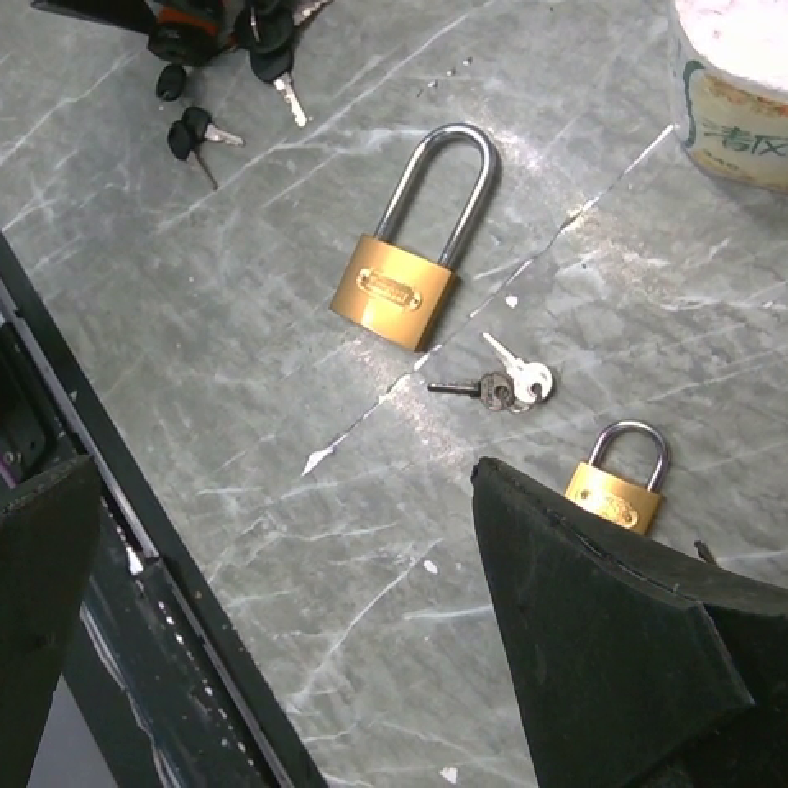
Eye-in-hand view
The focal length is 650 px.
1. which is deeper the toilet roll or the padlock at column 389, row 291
That would be the padlock.
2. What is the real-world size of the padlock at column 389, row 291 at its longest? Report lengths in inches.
Around 4.5 inches long.
